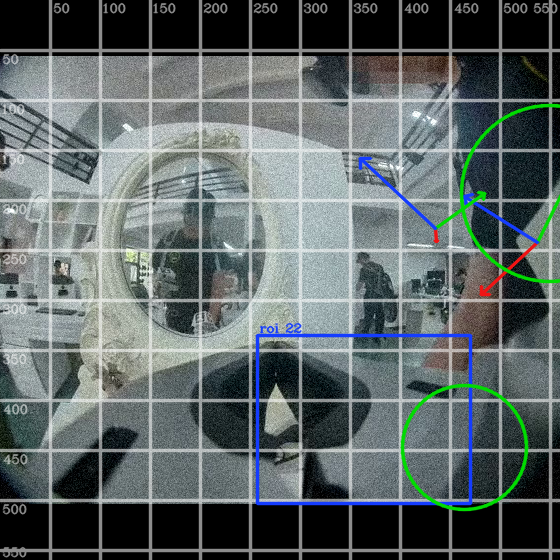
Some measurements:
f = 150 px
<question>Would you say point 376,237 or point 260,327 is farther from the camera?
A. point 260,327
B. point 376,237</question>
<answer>B. point 376,237</answer>
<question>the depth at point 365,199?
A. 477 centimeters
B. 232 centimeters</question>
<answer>B. 232 centimeters</answer>
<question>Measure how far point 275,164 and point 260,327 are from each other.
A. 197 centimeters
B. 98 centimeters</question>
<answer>B. 98 centimeters</answer>
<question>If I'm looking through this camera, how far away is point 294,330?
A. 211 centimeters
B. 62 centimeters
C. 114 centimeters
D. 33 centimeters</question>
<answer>B. 62 centimeters</answer>
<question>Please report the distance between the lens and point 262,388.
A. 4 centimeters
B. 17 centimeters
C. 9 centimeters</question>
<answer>C. 9 centimeters</answer>
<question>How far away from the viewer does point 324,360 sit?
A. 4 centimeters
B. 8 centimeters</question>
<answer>B. 8 centimeters</answer>
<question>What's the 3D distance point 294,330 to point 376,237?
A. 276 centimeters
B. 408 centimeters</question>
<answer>B. 408 centimeters</answer>
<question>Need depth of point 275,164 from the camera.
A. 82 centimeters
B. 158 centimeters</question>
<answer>A. 82 centimeters</answer>
